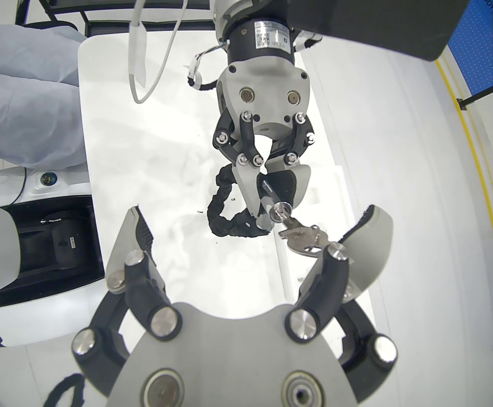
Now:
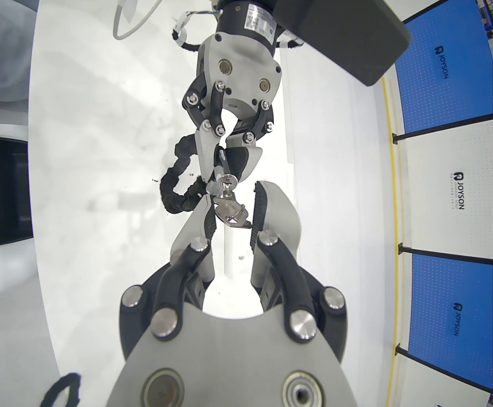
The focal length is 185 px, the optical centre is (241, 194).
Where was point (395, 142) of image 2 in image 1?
[463, 107]
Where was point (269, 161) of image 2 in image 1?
[314, 170]
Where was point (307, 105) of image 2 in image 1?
[346, 95]
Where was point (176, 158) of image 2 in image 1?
[218, 187]
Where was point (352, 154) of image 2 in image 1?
[414, 134]
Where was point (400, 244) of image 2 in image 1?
out of view
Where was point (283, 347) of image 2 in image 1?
on the gripper
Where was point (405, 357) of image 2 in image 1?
out of view
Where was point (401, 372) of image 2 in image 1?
out of view
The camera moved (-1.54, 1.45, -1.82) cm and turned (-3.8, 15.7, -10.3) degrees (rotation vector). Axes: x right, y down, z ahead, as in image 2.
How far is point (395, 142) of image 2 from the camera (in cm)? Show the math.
In image 1: (463, 107)
Lens distortion: too large to triangulate
Depth ≈ 234.0 cm
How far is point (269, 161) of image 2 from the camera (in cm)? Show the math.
In image 1: (314, 170)
Lens distortion: small
Corrected for the turn = (314, 170) rotated by (3.8, -15.7, 10.3) degrees = (264, 168)
Parallax in y = 168 - 161 = 7 px, too small to triangulate
Depth ≈ 50.9 cm
